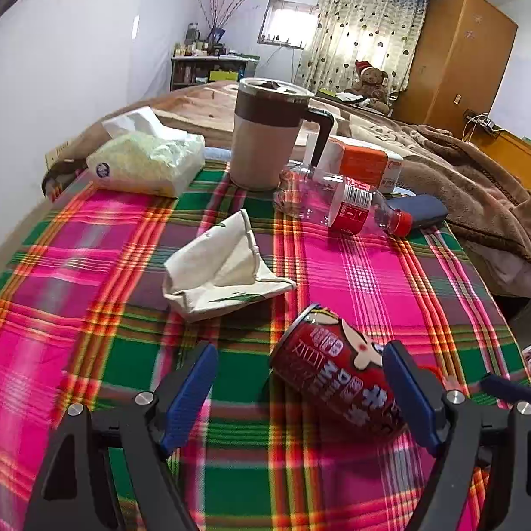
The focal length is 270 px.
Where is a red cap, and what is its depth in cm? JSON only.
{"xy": [401, 223], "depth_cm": 27.9}
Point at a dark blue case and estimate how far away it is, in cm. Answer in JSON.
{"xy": [420, 212], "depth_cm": 33.4}
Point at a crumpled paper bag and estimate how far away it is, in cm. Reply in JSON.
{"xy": [223, 269], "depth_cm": 18.8}
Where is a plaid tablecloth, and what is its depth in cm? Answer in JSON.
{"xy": [89, 360], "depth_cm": 12.6}
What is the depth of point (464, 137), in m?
1.59
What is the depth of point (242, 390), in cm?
15.0
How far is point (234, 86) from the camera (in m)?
1.26
